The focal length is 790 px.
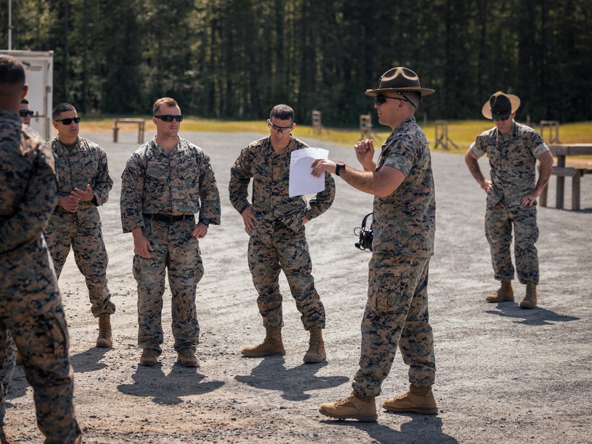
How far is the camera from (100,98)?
2685 inches

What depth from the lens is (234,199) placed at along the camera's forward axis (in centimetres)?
741

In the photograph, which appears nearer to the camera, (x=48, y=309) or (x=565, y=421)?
(x=48, y=309)

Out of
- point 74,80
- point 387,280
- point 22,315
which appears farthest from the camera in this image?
point 74,80

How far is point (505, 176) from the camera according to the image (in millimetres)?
9493

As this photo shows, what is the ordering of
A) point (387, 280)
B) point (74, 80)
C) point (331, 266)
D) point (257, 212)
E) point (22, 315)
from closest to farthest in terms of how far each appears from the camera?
point (22, 315), point (387, 280), point (257, 212), point (331, 266), point (74, 80)

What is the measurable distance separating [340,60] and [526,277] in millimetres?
65978

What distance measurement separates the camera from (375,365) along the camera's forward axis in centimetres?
548

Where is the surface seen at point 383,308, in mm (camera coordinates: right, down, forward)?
(607, 598, 5446)

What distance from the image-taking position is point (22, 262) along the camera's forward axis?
4.10 m

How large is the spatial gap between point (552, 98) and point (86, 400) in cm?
7115

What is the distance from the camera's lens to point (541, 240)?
45.1ft

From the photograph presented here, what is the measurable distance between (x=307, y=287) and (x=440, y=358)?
1.36 m

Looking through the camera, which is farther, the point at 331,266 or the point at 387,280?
the point at 331,266

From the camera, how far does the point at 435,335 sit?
312 inches

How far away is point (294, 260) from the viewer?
23.5ft

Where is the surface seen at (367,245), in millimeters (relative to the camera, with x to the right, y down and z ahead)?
(553, 186, 6120)

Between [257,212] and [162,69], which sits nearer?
[257,212]

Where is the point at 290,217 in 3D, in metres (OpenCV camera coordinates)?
(-0.05, -0.04, 7.14)

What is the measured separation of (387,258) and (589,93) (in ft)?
232

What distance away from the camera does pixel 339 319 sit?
8612mm

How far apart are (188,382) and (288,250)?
1.51 meters

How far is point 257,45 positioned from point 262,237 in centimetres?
6999
